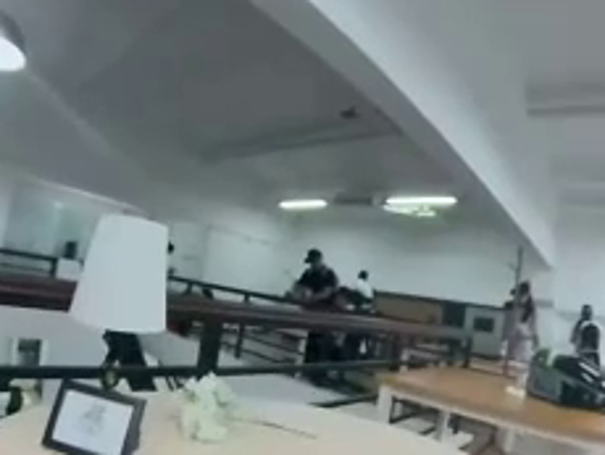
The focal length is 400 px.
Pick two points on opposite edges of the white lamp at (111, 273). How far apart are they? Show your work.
Physical size ≈ 12.3 cm
Edge pixels: (82, 271), (164, 277)
Size in the image = √((164 - 82)² + (277 - 271)²) = 82 px
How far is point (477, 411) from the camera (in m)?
1.439
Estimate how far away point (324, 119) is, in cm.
429.9
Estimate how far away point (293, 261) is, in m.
5.953
